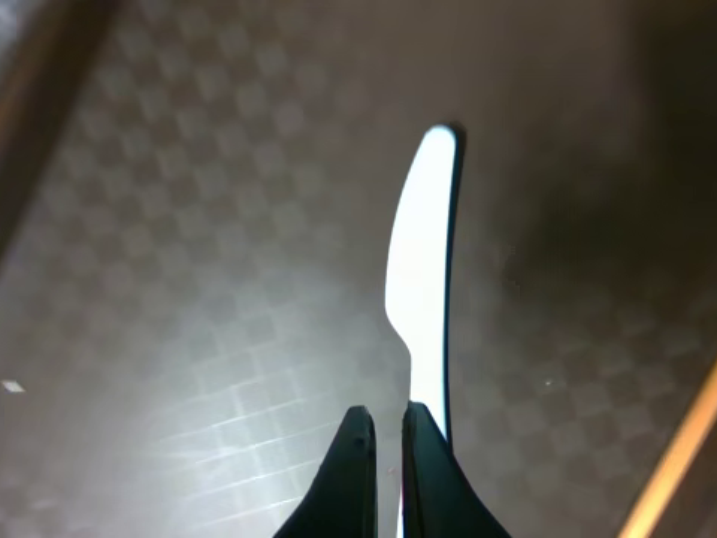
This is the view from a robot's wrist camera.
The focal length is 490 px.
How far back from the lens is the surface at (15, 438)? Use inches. 8.3
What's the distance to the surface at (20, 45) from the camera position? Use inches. 7.8
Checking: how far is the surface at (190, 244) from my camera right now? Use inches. 7.7
